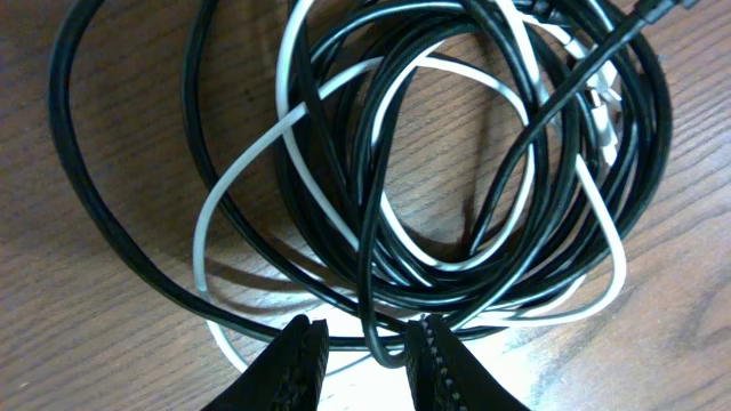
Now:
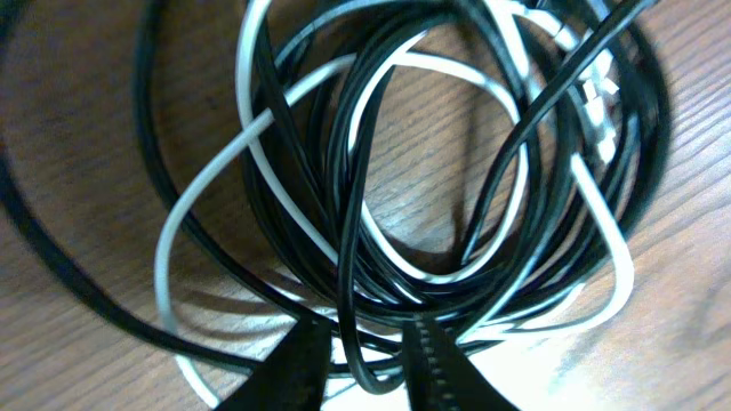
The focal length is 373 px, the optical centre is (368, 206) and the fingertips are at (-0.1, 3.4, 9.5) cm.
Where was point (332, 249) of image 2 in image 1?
[354, 235]
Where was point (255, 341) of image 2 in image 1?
[276, 316]
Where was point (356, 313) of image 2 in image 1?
[373, 294]
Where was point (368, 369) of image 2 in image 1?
[382, 343]
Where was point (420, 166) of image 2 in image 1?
[435, 161]
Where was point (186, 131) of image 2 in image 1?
[225, 120]
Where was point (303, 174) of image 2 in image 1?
[331, 164]
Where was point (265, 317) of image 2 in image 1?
[287, 294]
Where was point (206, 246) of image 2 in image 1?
[238, 224]
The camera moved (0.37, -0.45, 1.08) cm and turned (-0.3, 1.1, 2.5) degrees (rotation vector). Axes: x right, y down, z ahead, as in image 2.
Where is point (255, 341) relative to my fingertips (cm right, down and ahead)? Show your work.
Match in image 1: (276, 316)
Lens distortion: small
Corrected for the turn = (276, 316) rotated by (0.3, -1.1, -2.5) degrees = (273, 318)
Shift in y = 318 - 341 = -23 px
Pixels from centre = 318 - 206 = 112 px
Depth = (focal length · move down - pixels from centre · move ahead) / shift = (373 · (-0.45) - 112 · 1.08) / (-23) = (-167.85 - 120.96) / (-23) = -288.81 / (-23) = 12.6 cm
Right of the camera = (x - centre x) · depth / focal length = (255 - 368) · 12.6 / 373 = -3.8 cm
Down from the camera = (y - centre y) · depth / focal length = (341 - 206) · 12.6 / 373 = 4.6 cm
Offset = (right, down, depth) - fingertips = (-3.8, 4.6, 12.6) - (-0.1, 3.4, 9.5) = (-3.7, 1.2, 3.1) cm
Between the fingers? no
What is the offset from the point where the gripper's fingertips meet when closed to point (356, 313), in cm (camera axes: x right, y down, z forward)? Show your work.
Match in image 1: (373, 294)
Lens distortion: small
Corrected for the turn = (373, 294) rotated by (0.3, -1.1, -2.5) degrees = (370, 292)
Shift in y = 292 - 313 = -21 px
Pixels from centre = 292 - 206 = 86 px
Depth = (focal length · move down - pixels from centre · move ahead) / shift = (373 · (-0.45) - 86 · 1.08) / (-21) = (-167.85 - 92.88) / (-21) = -260.73 / (-21) = 12.4 cm
Right of the camera = (x - centre x) · depth / focal length = (356 - 368) · 12.4 / 373 = -0.4 cm
Down from the camera = (y - centre y) · depth / focal length = (313 - 206) · 12.4 / 373 = 3.6 cm
Offset = (right, down, depth) - fingertips = (-0.4, 3.6, 12.4) - (-0.1, 3.4, 9.5) = (-0.3, 0.2, 2.9) cm
Between the fingers? no
